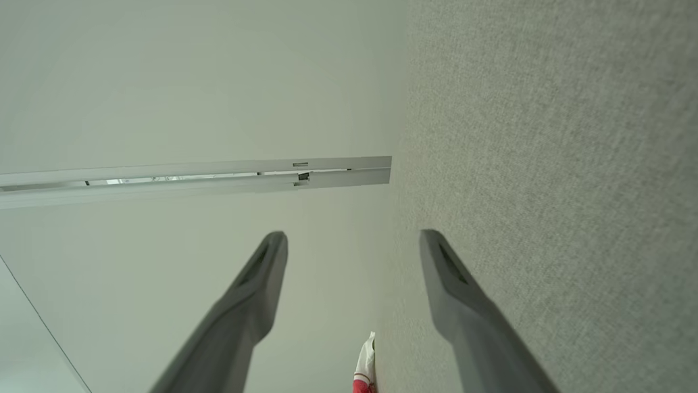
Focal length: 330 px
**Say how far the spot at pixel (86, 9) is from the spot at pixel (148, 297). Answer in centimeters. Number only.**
68.9

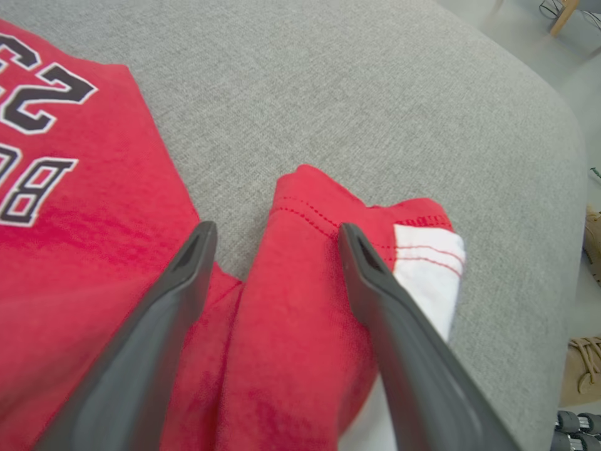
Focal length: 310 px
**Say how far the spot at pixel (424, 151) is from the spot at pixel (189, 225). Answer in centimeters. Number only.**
14.4

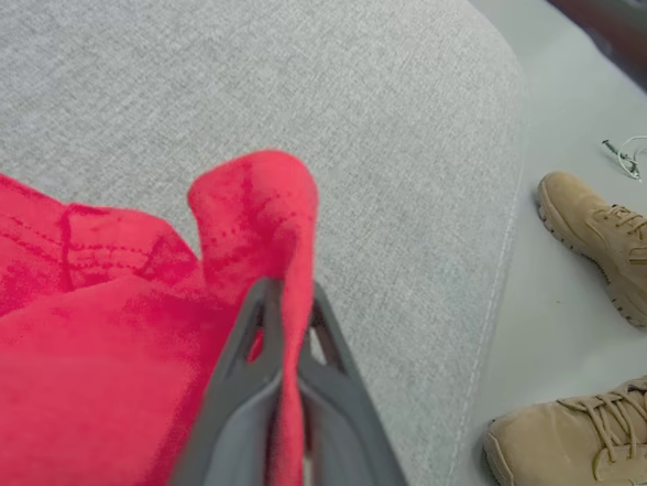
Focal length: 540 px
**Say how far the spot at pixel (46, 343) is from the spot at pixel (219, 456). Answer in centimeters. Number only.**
5.7

